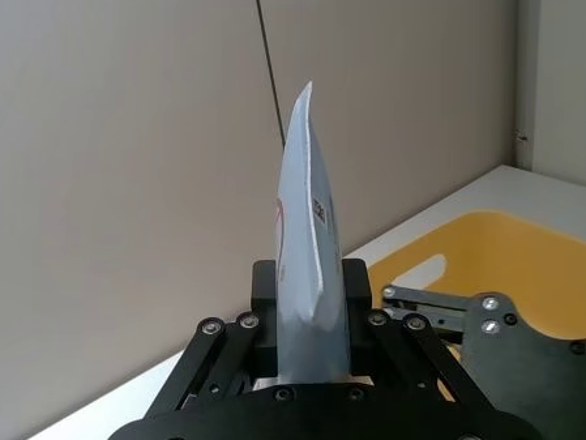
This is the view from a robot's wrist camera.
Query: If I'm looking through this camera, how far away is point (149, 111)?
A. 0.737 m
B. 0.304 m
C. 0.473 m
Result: C
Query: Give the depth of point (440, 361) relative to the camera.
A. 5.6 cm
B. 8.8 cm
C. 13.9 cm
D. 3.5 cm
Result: C
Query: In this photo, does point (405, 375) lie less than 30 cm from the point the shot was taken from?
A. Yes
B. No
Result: A
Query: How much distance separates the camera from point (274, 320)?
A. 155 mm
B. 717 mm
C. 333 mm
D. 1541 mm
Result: A
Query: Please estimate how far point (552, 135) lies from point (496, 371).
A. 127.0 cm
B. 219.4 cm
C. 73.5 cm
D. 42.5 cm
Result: C
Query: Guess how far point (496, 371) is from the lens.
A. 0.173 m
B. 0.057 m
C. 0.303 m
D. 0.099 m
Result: A
